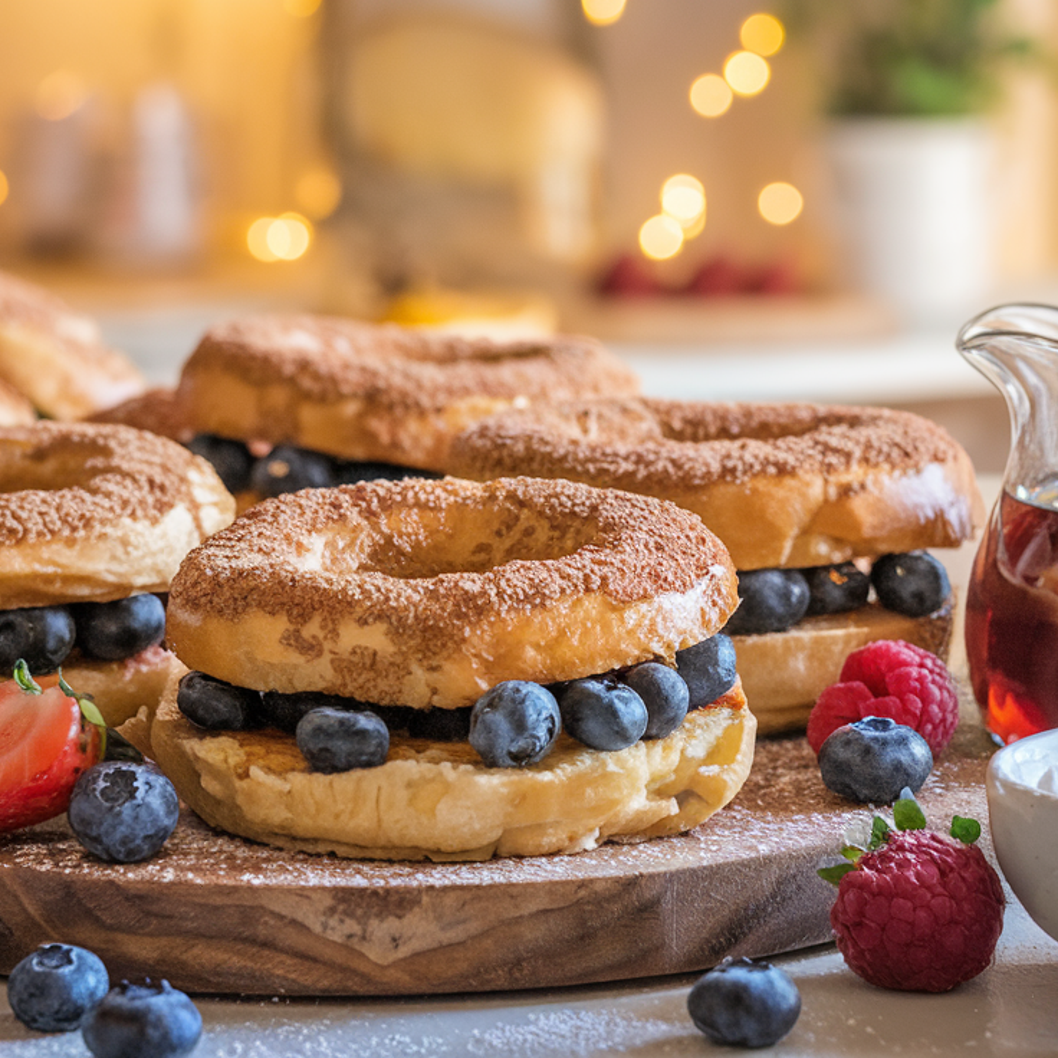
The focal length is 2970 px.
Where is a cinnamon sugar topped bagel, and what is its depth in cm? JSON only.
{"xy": [447, 587], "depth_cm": 52.8}
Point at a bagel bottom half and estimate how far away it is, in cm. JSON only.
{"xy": [459, 791], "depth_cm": 52.0}
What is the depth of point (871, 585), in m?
0.641
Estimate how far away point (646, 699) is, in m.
0.535
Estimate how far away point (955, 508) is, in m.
0.634
